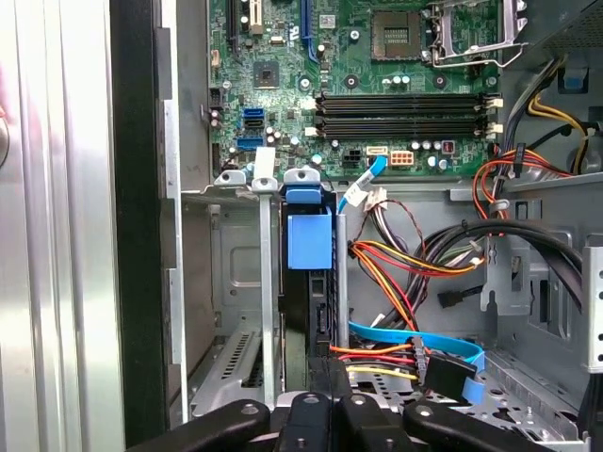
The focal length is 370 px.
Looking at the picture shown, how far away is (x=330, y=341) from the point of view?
0.189 metres

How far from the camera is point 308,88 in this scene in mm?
318

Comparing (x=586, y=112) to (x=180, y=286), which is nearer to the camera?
(x=180, y=286)

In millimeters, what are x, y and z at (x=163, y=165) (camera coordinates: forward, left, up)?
(168, 63, 30)

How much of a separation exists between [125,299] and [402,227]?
24.0 cm

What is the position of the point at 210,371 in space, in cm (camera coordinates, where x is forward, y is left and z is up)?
(23.9, 5.9, -9.0)

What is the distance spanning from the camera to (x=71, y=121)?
13.35 inches

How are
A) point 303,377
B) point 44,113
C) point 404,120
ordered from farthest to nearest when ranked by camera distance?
1. point 44,113
2. point 404,120
3. point 303,377

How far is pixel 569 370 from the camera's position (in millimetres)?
241

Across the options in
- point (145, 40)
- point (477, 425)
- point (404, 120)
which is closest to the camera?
point (477, 425)

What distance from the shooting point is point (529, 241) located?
0.256m

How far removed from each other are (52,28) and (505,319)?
1.570 ft

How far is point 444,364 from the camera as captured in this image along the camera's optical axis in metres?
0.138

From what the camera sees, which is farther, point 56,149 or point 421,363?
point 56,149

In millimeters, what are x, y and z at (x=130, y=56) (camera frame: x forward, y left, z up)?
(162, 75, 76)

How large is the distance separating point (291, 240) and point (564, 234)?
185 millimetres

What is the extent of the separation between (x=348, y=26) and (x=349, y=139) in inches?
3.81

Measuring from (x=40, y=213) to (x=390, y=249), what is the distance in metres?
0.315

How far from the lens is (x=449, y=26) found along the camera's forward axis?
30.8 centimetres

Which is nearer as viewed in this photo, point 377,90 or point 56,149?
point 377,90

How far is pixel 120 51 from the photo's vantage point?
6.35 inches

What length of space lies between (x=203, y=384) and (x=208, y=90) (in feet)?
0.758

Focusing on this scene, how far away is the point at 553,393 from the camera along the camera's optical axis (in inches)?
9.58
